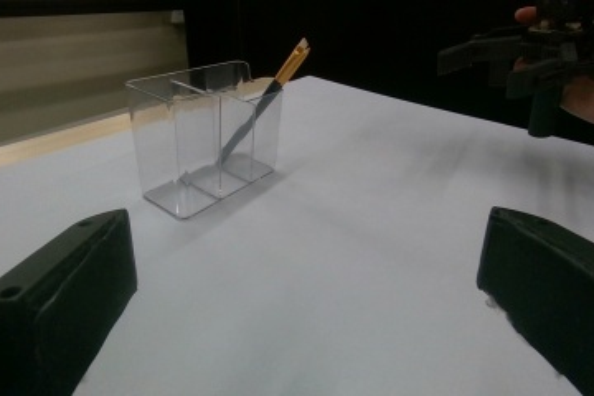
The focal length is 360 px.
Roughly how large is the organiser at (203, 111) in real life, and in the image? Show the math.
Real size ≈ 13.2 cm
Opposite edges: (135, 153), (278, 127)
Size in the image = sqrt((278 - 135)^2 + (153 - 127)^2) = 145 px
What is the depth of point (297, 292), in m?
0.237
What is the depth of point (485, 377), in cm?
19.5
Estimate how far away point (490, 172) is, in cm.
40.8
